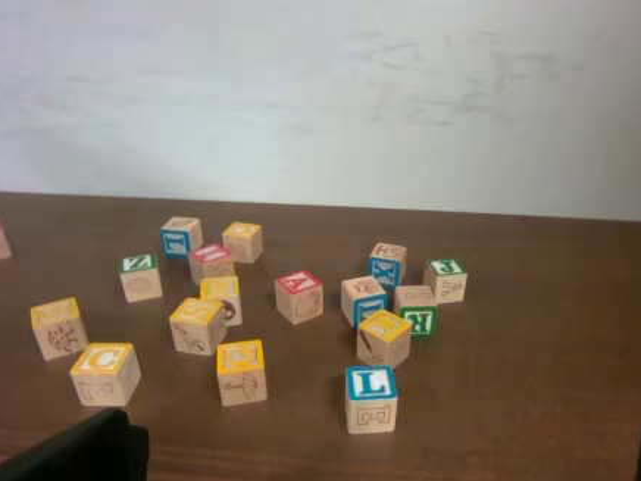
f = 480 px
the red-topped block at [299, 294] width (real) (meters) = 0.041
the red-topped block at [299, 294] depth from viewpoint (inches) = 15.7
